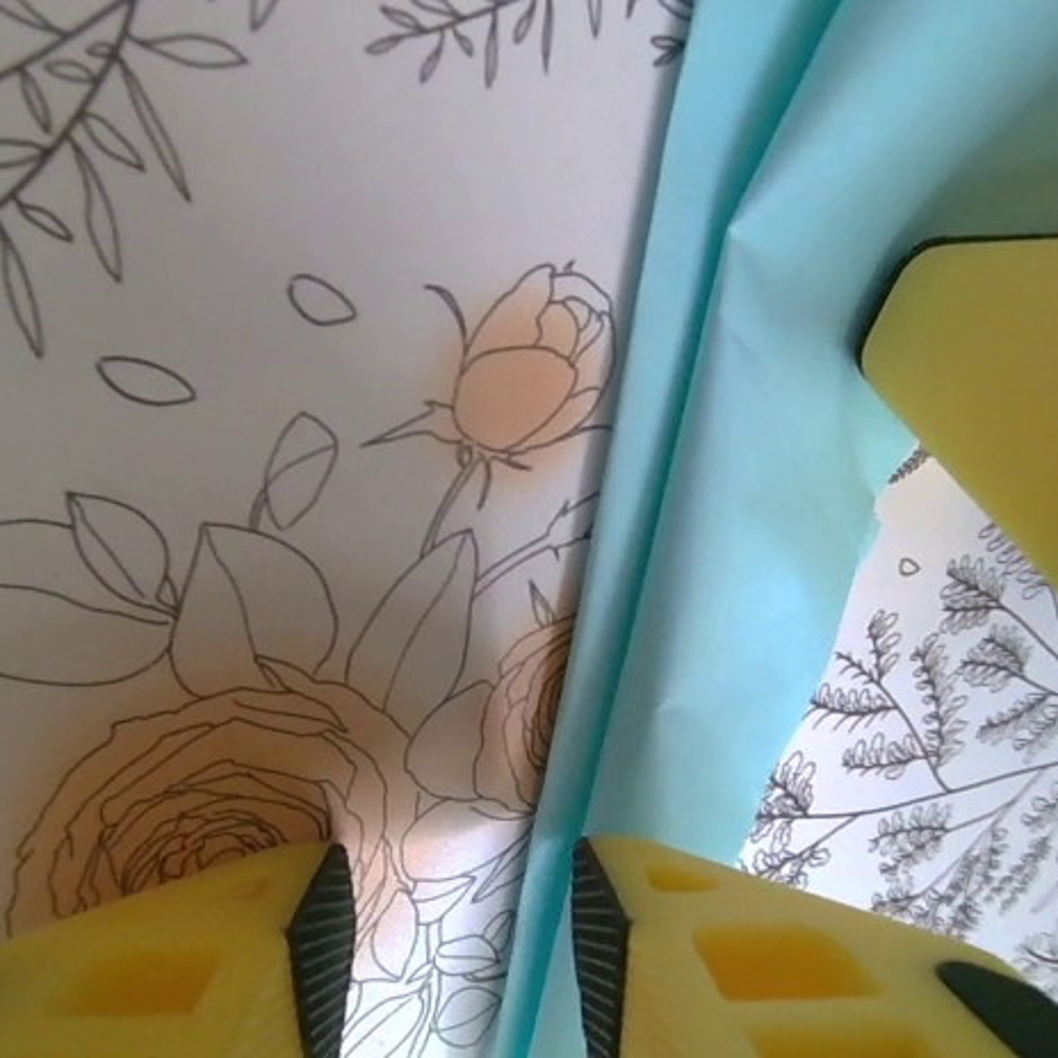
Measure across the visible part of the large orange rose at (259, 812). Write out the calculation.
True size ≈ 3.6 cm
Endpoints: (59, 785), (407, 832)
Size in pixels = √((407 − 59)² + (832 − 785)²) = 351 px
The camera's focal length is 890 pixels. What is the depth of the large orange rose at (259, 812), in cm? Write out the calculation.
Distance = focal length × true size / size in pixels = 890 × 3.6 / 351 = 9.1 cm
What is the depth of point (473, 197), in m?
0.077
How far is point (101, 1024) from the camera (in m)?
0.058
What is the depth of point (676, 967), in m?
0.063
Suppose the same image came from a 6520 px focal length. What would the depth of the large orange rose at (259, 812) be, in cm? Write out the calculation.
Distance = focal length × true size / size in pixels = 6520 × 3.6 / 351 = 66.9 cm
